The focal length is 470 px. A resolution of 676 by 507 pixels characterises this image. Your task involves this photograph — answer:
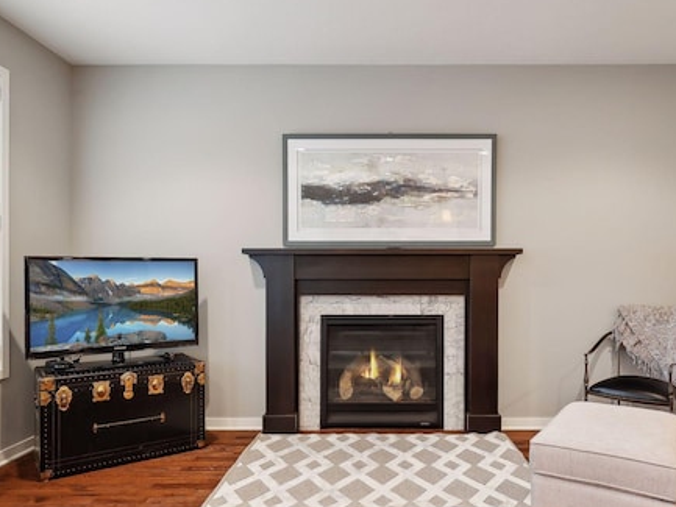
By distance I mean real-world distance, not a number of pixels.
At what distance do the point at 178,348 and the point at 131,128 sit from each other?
1641 millimetres

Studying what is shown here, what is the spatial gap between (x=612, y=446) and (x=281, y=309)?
7.24 ft

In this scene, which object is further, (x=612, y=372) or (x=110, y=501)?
(x=612, y=372)

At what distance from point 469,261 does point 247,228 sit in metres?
1.62

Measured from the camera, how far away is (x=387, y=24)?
9.17 feet

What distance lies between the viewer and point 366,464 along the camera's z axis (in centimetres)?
273

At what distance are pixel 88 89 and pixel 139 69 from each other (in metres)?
0.40

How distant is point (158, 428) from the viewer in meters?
3.01

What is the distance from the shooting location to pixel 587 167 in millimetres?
3223

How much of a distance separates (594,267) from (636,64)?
150 centimetres

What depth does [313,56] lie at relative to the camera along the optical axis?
3289mm

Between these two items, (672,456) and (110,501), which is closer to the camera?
(672,456)

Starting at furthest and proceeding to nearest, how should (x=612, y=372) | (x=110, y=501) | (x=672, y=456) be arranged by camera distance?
(x=612, y=372) > (x=110, y=501) > (x=672, y=456)

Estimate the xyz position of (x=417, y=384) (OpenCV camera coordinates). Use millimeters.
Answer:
(599, 974, 3395)

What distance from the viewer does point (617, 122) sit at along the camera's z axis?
3.19 meters

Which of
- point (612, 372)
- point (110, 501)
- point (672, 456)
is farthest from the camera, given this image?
point (612, 372)

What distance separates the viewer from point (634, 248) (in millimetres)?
3180

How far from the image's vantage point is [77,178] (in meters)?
3.59

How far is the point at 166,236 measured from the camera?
11.6 feet

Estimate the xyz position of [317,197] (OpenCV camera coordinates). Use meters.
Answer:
(-0.13, -0.40, 3.39)

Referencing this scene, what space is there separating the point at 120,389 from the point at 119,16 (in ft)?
7.21

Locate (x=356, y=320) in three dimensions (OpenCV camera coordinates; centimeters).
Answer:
(15, 49, 338)

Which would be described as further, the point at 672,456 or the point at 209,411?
the point at 209,411
